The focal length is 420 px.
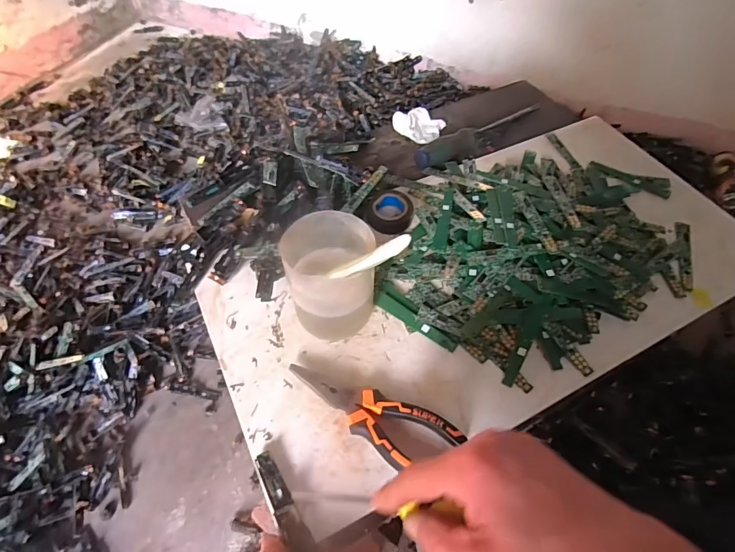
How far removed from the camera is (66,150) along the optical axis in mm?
1117

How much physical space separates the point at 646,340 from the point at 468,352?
0.579 feet

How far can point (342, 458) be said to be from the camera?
1.115 feet

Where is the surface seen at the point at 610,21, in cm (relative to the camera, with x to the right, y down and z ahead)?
(56.3, -59.1, 98.5)

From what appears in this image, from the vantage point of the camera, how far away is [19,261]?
3.025 feet

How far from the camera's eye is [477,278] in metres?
0.417

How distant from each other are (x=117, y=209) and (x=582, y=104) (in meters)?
1.221

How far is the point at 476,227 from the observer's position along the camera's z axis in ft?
1.474

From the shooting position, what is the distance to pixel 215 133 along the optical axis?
1.192 metres

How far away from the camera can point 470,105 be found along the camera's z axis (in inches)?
24.33

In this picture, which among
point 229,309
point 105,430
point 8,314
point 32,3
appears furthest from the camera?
point 32,3

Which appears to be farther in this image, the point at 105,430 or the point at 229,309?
the point at 105,430

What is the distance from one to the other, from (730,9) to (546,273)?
95.6cm

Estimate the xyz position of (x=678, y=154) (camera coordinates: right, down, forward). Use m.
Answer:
(0.765, -0.300, 1.045)

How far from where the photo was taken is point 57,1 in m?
1.235

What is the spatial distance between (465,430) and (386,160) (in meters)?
0.344

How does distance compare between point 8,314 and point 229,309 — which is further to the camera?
point 8,314

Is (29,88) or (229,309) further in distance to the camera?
(29,88)

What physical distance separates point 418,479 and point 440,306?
7.84 inches

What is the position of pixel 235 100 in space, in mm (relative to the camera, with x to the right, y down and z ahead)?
(-382, -507, 1226)

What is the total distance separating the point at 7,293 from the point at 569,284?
40.47 inches

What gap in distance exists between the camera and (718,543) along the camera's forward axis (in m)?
0.549

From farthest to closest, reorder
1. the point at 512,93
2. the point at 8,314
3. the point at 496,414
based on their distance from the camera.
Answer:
1. the point at 8,314
2. the point at 512,93
3. the point at 496,414
